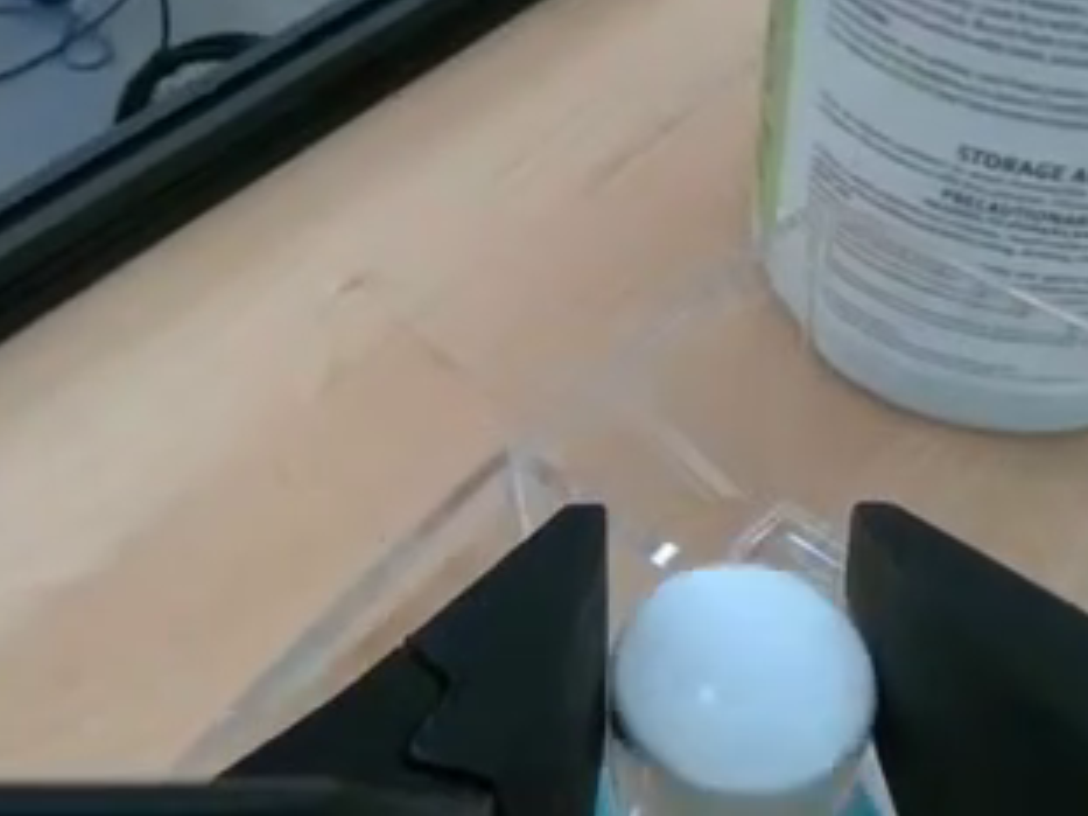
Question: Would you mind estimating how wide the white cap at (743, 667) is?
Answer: Roughly 2 centimeters

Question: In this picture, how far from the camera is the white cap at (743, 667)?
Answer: Roughly 9 centimeters

